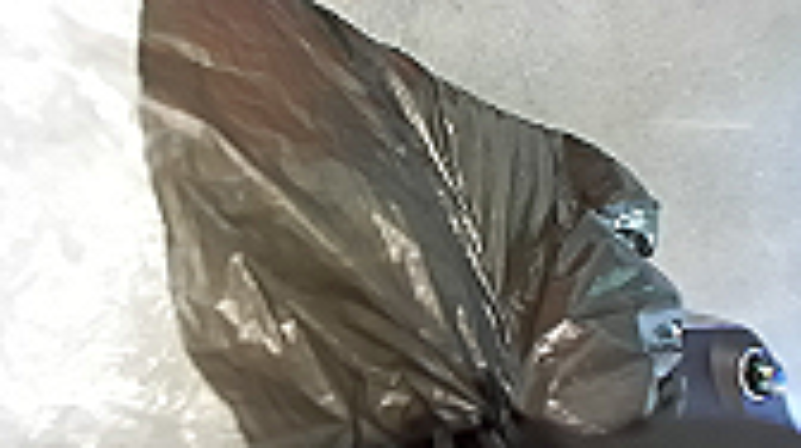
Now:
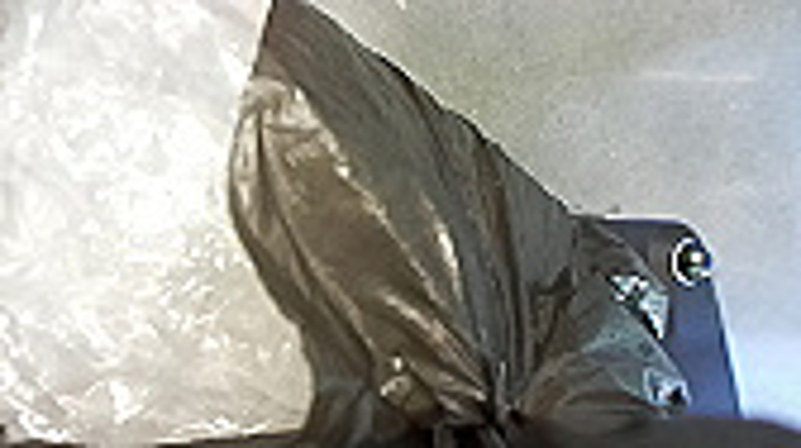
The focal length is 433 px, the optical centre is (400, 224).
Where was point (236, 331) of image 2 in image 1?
out of view
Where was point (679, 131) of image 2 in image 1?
[707, 201]
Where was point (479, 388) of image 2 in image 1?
moved
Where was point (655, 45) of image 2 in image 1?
[676, 116]
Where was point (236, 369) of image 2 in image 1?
out of view
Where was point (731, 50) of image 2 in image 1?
[752, 117]
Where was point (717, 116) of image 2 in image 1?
[744, 185]
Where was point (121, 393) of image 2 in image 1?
out of view
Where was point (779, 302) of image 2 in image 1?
out of view
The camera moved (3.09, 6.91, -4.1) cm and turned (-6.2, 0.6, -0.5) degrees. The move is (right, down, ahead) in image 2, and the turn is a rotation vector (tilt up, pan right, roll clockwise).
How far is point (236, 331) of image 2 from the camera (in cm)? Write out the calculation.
Match in image 1: out of view, so can't triangulate
Depth ≈ 14.9 cm
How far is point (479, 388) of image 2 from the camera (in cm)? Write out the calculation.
Match in image 1: it moved, so can't triangulate
Depth ≈ 11.8 cm
